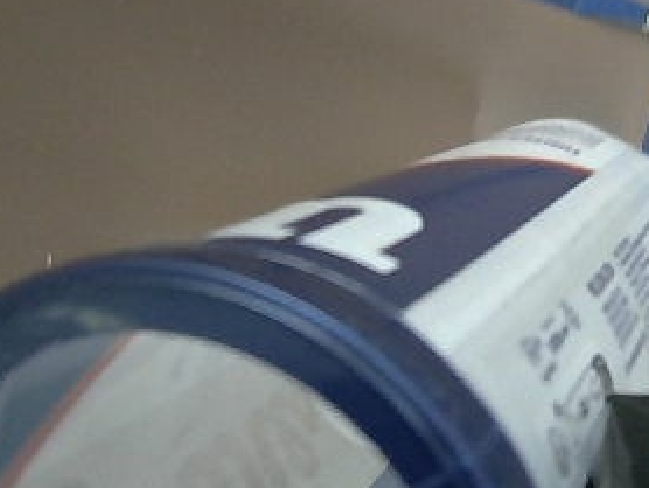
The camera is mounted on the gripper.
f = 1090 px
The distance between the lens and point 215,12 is 10 inches.
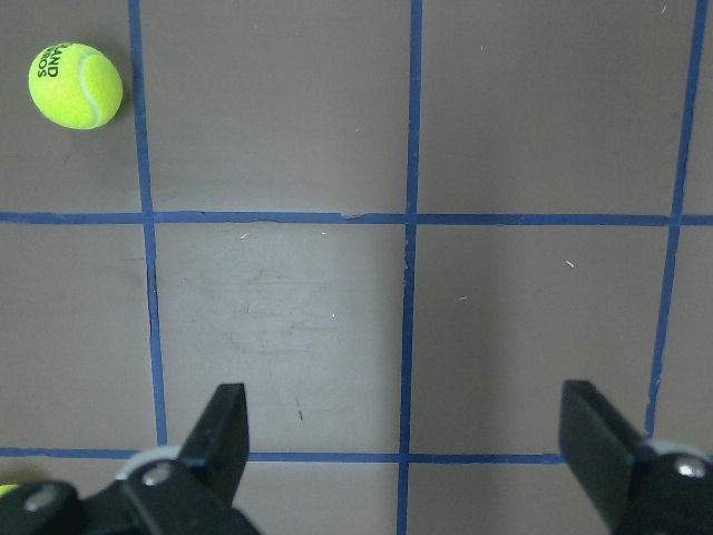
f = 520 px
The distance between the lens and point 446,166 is 18 inches.
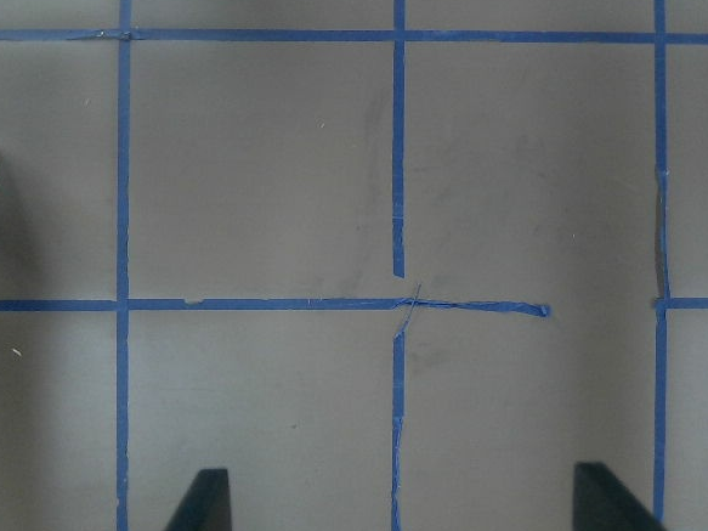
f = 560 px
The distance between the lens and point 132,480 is 20 inches.
